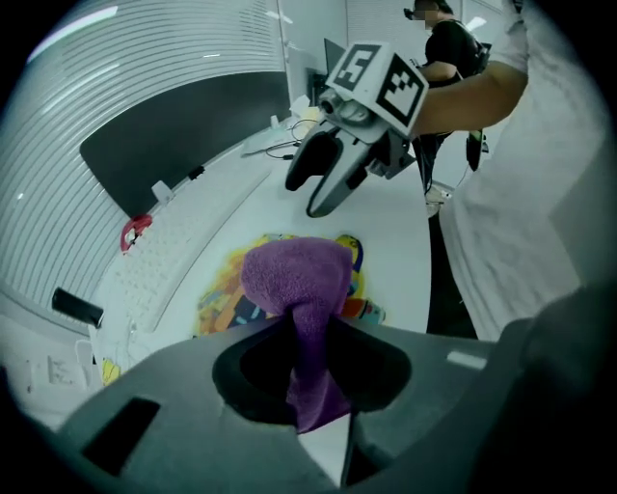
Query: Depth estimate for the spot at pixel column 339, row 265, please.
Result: Approximately 0.115 metres.
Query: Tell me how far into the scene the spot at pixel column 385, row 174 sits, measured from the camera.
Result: Looks like 0.184 metres.
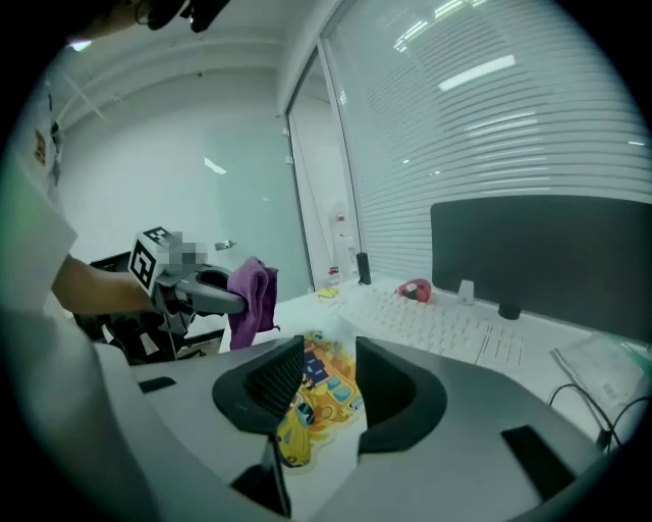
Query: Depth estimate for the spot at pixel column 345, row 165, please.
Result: Approximately 0.673 metres.
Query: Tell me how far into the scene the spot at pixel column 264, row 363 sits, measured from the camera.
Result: Looks like 0.062 metres.
